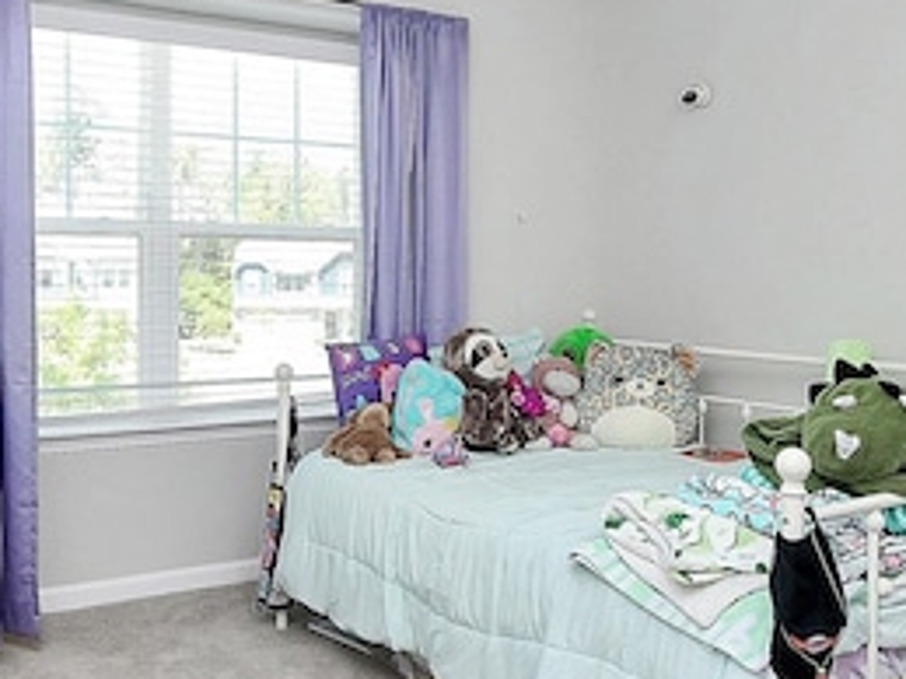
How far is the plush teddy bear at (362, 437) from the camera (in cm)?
335.4
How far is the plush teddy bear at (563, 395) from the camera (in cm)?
372.7
